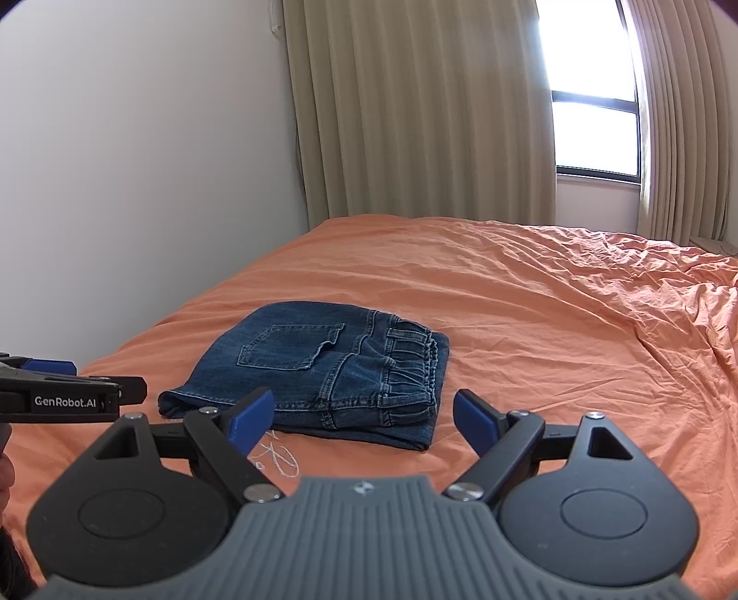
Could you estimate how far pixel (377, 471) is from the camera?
28.8 cm

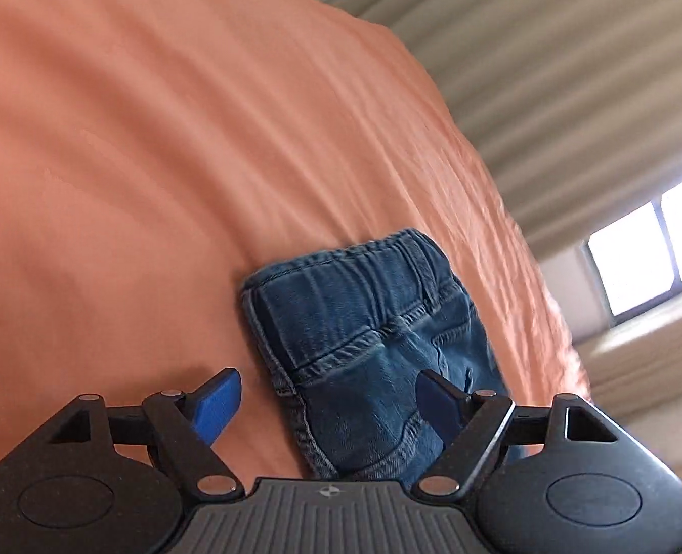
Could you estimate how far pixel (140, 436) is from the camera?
8.2 cm

